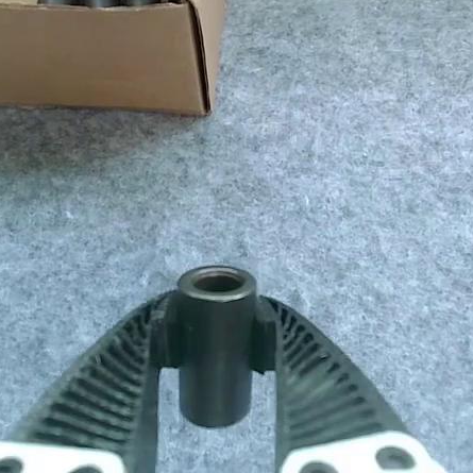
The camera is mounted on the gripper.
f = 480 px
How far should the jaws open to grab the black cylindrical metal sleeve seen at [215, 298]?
I'd estimate 1.6 cm.
